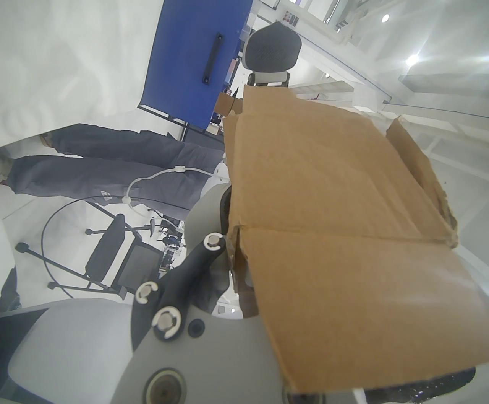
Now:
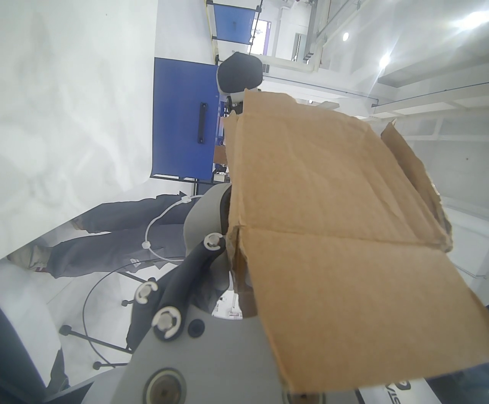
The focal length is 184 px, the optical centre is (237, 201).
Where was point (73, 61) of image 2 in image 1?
out of view
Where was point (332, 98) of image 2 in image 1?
[349, 80]
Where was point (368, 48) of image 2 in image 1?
[402, 40]
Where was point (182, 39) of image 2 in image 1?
out of view
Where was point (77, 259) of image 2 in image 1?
[42, 178]
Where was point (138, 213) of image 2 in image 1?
[116, 144]
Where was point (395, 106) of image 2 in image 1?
[404, 111]
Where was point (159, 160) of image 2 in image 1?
[152, 89]
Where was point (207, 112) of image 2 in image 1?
[221, 48]
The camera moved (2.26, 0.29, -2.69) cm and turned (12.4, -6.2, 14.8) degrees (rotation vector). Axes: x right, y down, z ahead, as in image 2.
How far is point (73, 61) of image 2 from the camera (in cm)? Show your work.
Match in image 1: out of view, so can't triangulate
Estimated depth: about 24.1 cm
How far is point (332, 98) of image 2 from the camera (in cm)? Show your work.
Match in image 1: (349, 80)
Lens distortion: too large to triangulate
Estimated depth: about 531.1 cm
